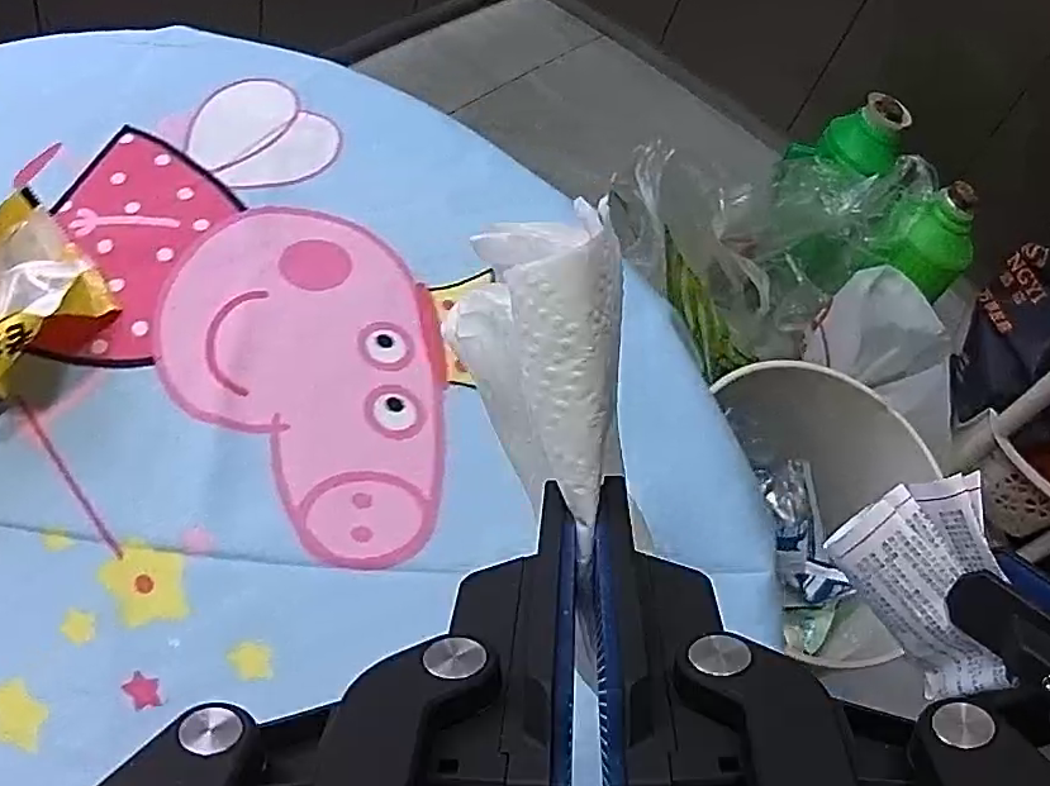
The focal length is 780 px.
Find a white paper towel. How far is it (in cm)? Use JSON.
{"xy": [535, 336], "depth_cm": 10.8}
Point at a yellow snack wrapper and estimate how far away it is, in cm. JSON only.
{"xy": [28, 285], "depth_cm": 23.9}
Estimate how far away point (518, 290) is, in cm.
10.9
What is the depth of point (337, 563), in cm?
23.8
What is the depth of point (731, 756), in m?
0.07
